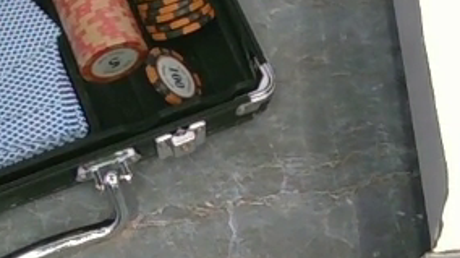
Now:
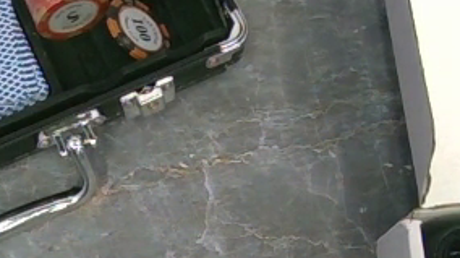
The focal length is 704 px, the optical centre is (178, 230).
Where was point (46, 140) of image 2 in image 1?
[84, 174]
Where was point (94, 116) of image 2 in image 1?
[130, 153]
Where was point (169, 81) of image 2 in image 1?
[201, 126]
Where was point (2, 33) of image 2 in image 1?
[48, 74]
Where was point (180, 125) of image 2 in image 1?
[208, 167]
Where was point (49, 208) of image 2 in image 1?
[82, 238]
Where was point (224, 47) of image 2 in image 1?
[253, 97]
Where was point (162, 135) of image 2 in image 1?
[191, 175]
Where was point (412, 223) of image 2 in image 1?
out of view
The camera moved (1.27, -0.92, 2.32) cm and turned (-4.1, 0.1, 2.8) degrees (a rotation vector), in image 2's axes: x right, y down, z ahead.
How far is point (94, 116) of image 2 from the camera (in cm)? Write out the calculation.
Same point in image 1: (130, 153)
Lens distortion: small
With the camera's turn undone = (130, 153) rotated by (4.1, -0.1, -2.8) degrees = (123, 104)
Shift in x = 123 - 94 = 29 px
Pixels from centre = 123 - 178 = -55 px
Depth = (focal length * move right - pixels from centre * move ahead) / shift = (704 * 1.27 - (-55) * 2.32) / 29 = (894.08 - (-127.6)) / 29 = 1021.68 / 29 = 35.2 cm
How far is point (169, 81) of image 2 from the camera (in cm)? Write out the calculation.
Same point in image 1: (201, 126)
Lens distortion: small
With the camera's turn undone = (201, 126) rotated by (4.1, -0.1, -2.8) degrees = (194, 73)
Shift in x = 194 - 169 = 25 px
Pixels from centre = 194 - 178 = 16 px
Depth = (focal length * move right - pixels from centre * move ahead) / shift = (704 * 1.27 - 16 * 2.32) / 25 = (894.08 - 37.12) / 25 = 856.96 / 25 = 34.3 cm
